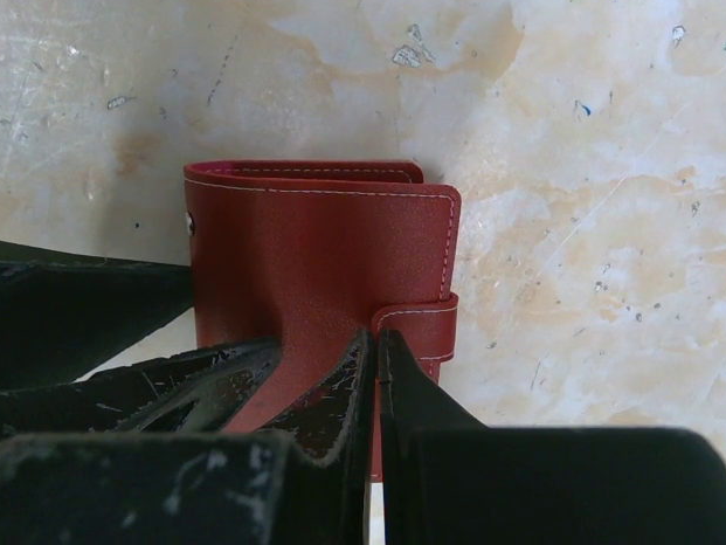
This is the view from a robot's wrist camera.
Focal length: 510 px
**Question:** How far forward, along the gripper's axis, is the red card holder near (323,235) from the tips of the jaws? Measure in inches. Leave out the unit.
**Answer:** 0.7

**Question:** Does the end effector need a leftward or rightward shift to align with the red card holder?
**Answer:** left

